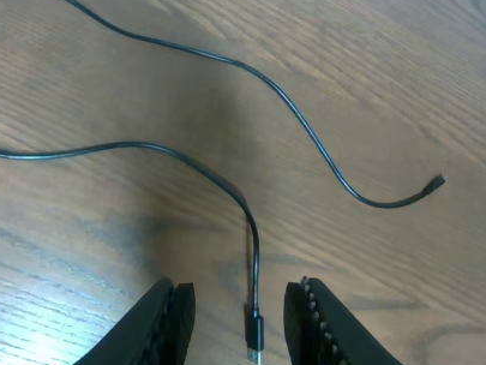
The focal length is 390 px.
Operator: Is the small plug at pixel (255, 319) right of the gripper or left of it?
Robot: right
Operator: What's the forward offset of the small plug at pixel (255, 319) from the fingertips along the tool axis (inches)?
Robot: about 6.6 inches
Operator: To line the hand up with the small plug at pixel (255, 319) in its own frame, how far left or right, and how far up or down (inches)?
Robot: right 0.5 inches / down 7.7 inches
